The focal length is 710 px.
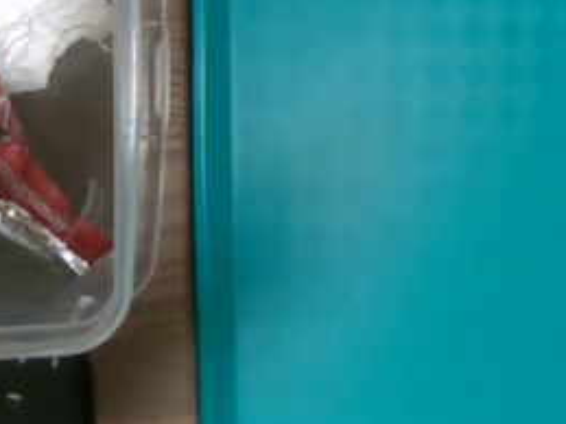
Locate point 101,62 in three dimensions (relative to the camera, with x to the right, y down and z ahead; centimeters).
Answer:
(-6.9, -5.7, 28.1)

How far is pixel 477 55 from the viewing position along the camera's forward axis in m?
0.320

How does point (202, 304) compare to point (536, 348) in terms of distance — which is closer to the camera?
point (202, 304)

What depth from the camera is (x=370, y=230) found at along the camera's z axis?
32.1 centimetres

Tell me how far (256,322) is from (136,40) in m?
0.152

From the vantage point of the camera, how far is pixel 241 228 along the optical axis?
12.38 inches

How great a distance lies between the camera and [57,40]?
0.899ft

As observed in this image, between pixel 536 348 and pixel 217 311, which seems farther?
pixel 536 348

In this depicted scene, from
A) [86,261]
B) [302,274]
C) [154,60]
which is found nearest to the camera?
[86,261]

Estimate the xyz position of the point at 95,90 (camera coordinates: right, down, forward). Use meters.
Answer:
(-0.073, -0.047, 0.287)

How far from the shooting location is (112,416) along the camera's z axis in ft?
1.041

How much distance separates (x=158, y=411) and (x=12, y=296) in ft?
0.281

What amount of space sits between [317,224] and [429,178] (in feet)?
0.181

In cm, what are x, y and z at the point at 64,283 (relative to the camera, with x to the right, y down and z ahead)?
(-8.3, 2.7, 27.7)

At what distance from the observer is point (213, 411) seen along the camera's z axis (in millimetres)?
312

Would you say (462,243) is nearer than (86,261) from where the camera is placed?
No

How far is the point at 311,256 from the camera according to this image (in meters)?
0.319

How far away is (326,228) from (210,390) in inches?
3.45

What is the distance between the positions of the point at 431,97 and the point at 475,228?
0.209 feet

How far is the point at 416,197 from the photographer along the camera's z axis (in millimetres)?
322

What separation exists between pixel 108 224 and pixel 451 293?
15.7 cm

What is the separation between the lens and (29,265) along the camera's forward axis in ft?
0.931

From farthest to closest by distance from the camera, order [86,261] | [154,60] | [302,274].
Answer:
1. [302,274]
2. [154,60]
3. [86,261]
